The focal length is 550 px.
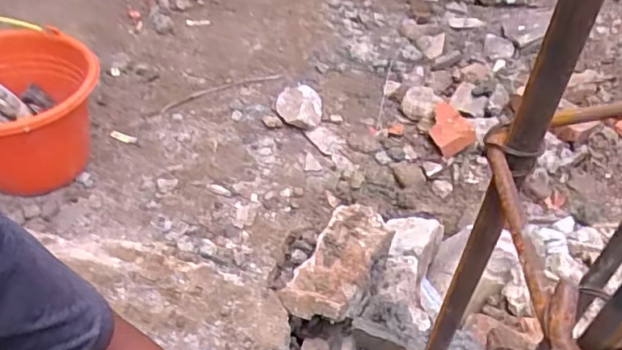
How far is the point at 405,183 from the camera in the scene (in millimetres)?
1054

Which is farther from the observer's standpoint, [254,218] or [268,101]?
[268,101]

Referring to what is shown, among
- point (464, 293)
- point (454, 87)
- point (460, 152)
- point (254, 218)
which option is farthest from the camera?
point (454, 87)

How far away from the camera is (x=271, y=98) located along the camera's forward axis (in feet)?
3.848

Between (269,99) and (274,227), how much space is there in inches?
13.08

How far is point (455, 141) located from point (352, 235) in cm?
33.6

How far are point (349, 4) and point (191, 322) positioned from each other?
0.933 m

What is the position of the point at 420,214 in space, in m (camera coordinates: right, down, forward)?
(0.199, 0.073, 0.998)

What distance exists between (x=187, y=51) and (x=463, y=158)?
0.659 m

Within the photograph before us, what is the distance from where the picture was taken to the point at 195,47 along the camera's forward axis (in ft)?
4.155

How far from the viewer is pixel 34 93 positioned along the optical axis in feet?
3.201

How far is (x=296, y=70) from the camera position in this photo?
124.1 centimetres

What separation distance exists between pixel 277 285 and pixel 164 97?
0.474 metres

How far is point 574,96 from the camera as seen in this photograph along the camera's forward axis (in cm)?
110.5

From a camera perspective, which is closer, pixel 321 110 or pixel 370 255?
pixel 370 255

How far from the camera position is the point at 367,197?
1.037m

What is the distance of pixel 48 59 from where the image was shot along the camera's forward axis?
0.950 m

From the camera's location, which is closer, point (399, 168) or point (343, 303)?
point (343, 303)

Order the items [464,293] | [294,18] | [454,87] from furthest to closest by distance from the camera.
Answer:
1. [294,18]
2. [454,87]
3. [464,293]

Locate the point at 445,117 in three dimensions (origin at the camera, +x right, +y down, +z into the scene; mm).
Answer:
(270, -116, 1100)

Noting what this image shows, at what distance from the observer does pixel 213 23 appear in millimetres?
1334

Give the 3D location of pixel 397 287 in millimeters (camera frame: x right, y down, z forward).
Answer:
(138, 181, 880)

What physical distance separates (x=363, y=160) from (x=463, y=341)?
41.2 cm
